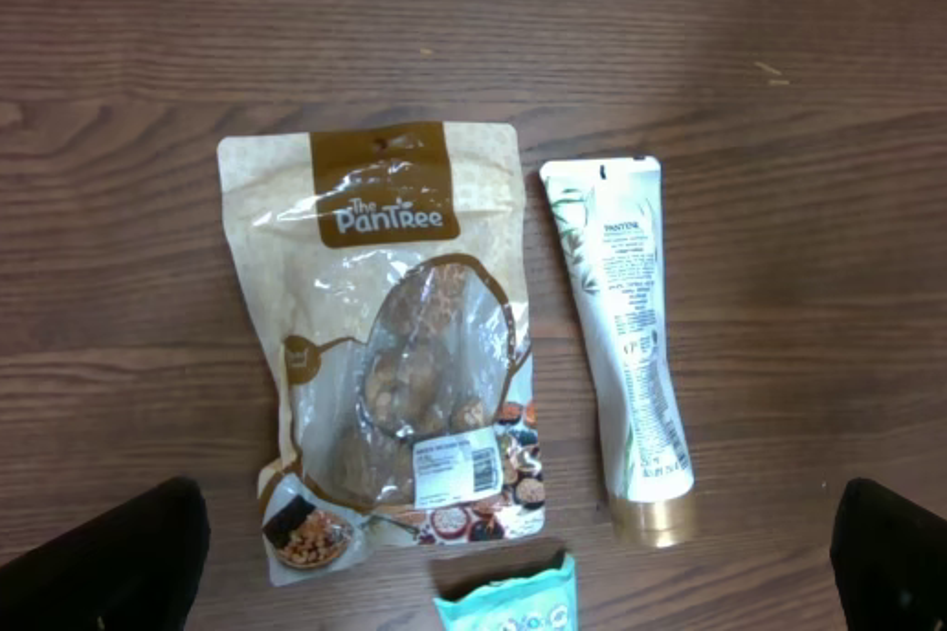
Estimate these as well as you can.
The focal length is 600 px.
Operator: After a quarter turn clockwise of the image, which of the package @ (375, 215) or the printed white label @ (457, 459) lies closer to the left edge?
A) the printed white label
B) the package
Robot: A
Operator: A tight bounding box around the gold cap @ (652, 523) must grow to also include the printed white label @ (457, 459). Which side edge has to be pushed outward, the right or left one?
A) left
B) right
Robot: A
Operator: Counting pixel rows from the top of the image, which of the package @ (375, 215) or the gold cap @ (652, 523) has the higher row index?
A) the gold cap
B) the package
Robot: A
Operator: If the left arm grips the printed white label @ (457, 459) across its width and the right arm grips the package @ (375, 215) the same way, which arm's gripper is open narrower, left arm or right arm?
A) left arm
B) right arm
Robot: A
Operator: Wedging a spacer between the package @ (375, 215) and the gold cap @ (652, 523), should it be placed just left or right of the package @ (375, 215) in the image?
A) left
B) right
Robot: B
Operator: If a lid made to fit the package @ (375, 215) were put over the printed white label @ (457, 459), would it be too small?
A) yes
B) no
Robot: B
